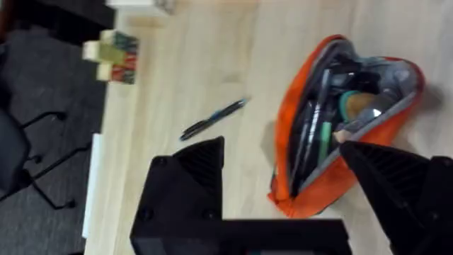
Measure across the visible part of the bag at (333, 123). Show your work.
Physical size ≈ 20.5 cm
Endpoints: (278, 207), (378, 57)
Size in pixels = √((378 − 278)² + (207 − 57)²) = 180 px
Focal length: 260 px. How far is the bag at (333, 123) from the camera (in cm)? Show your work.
Distance = focal length × physical size / size in pixels = 260 × 20.5 / 180 = 29.6 cm
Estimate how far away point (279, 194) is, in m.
0.294
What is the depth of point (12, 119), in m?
1.549
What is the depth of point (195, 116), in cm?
44.6
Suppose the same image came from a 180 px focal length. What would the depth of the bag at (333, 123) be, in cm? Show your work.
Distance = focal length × physical size / size in pixels = 180 × 20.5 / 180 = 20.5 cm
